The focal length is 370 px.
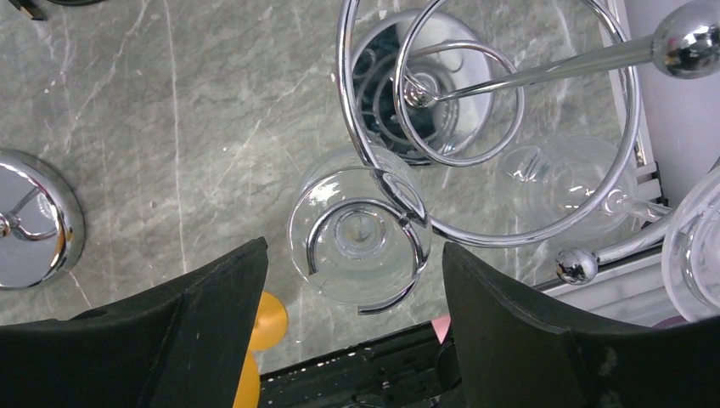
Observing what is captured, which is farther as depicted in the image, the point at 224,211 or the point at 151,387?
the point at 224,211

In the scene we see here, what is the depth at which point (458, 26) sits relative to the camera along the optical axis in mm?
340

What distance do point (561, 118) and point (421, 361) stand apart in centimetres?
30.0

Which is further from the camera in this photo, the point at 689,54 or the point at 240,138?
the point at 240,138

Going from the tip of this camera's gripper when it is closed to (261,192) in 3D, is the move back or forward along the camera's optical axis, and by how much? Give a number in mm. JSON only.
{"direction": "forward", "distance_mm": 232}

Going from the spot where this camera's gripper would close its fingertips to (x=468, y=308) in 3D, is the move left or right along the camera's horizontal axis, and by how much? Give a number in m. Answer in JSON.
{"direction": "right", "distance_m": 0.036}

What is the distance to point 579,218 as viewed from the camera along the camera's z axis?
17.0 centimetres

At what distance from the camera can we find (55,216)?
0.365m

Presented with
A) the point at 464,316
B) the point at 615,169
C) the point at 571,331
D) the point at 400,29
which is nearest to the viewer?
the point at 571,331

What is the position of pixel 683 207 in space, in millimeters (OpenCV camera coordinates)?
(109, 2, 125)

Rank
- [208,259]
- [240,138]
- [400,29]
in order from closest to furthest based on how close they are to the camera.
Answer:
1. [400,29]
2. [240,138]
3. [208,259]

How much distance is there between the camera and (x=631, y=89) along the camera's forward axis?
6.95 inches

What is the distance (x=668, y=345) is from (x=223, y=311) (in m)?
0.100

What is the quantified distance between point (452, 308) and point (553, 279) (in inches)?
13.10

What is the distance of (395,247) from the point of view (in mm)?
148

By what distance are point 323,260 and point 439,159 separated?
0.112m

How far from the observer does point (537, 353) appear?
6.6 centimetres

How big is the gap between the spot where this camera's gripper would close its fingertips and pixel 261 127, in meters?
0.258

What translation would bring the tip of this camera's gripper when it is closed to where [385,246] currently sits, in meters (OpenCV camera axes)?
(0.013, -0.001, -0.001)

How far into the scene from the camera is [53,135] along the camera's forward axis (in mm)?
367

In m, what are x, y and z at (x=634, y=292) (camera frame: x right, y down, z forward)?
(0.303, 0.102, 0.412)

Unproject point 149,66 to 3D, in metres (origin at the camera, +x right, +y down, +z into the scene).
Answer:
(-0.211, -0.131, 0.355)

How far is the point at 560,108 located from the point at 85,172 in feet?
1.604

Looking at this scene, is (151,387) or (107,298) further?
(107,298)

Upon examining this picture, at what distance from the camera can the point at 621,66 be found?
0.089 meters

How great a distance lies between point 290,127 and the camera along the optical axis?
1.209 ft
